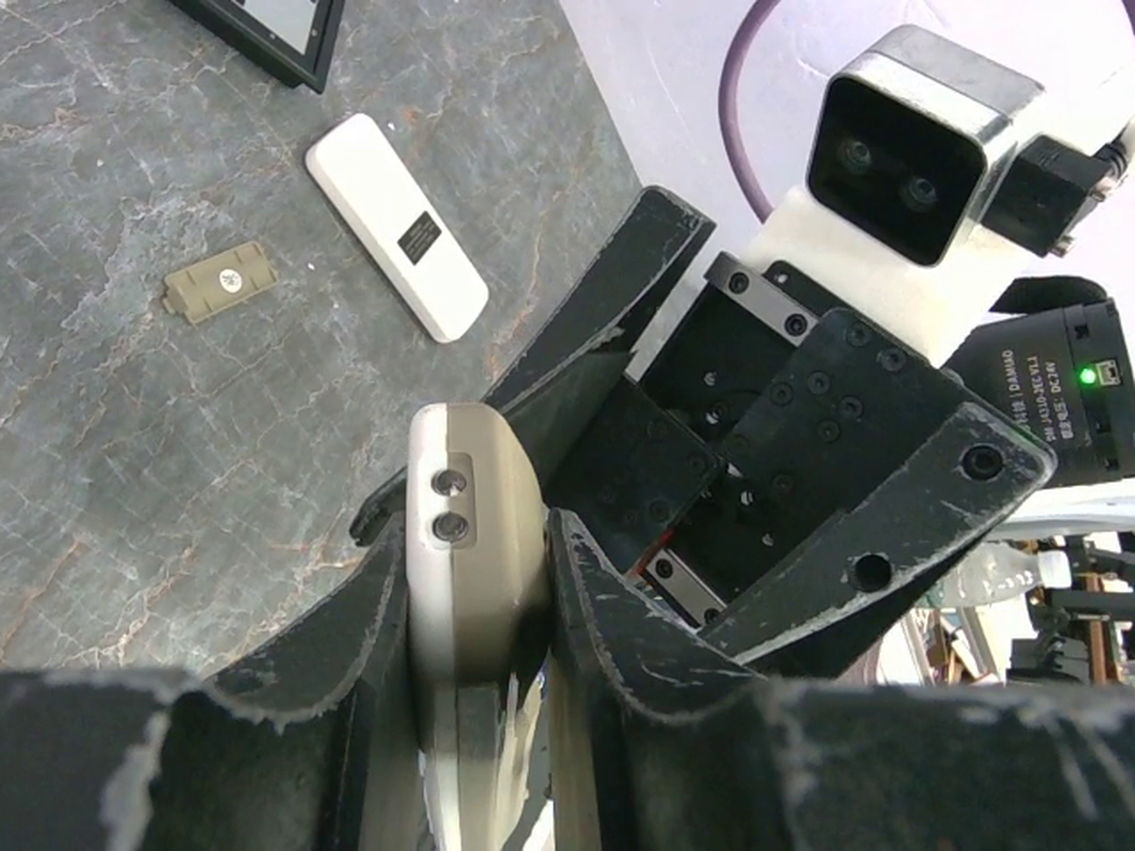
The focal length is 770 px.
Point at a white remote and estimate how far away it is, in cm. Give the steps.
Position in the image: (398, 226)
Opposite edges: (331, 132), (469, 325)
Size in pixels = sqrt((469 - 331)^2 + (325 - 132)^2) = 237 px
Physical size ≈ 13.4 cm
Depth = focal length * physical size / size in pixels = 770 * 13.4 / 237 = 43.5 cm
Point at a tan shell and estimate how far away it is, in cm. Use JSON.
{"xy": [474, 515], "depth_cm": 11.2}
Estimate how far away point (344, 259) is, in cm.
42.2
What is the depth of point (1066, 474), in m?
0.221
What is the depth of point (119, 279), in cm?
32.7
